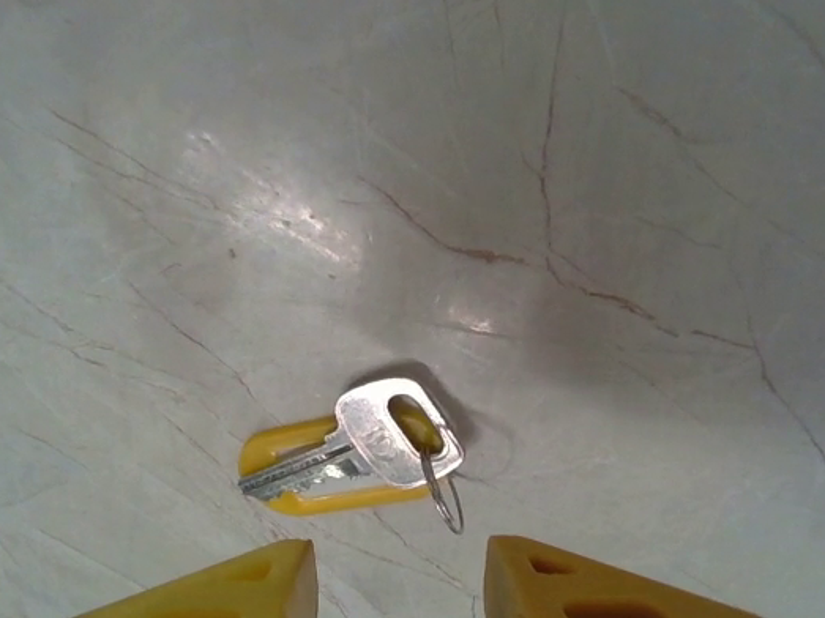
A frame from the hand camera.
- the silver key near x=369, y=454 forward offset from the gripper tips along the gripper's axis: 3.5 centimetres.
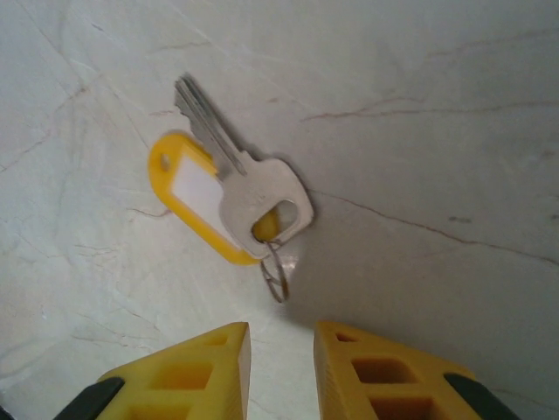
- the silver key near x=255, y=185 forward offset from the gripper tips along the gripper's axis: 1.5 centimetres.
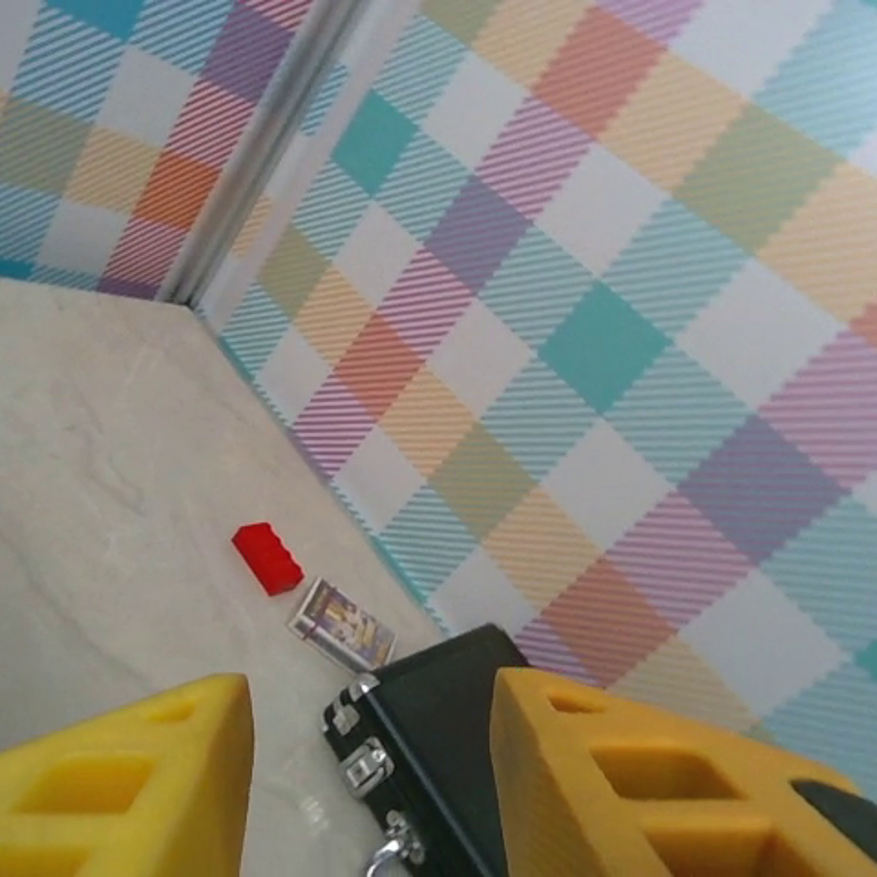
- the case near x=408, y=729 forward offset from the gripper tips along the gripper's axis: 28.2 centimetres.
